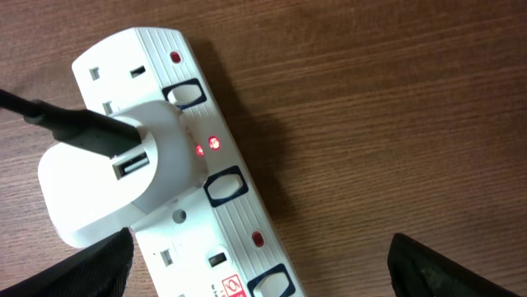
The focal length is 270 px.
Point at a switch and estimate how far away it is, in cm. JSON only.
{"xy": [227, 184], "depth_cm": 13.7}
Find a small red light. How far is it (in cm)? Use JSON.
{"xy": [200, 152], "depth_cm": 11.9}
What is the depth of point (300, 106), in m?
0.159
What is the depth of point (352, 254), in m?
0.147
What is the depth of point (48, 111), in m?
0.071
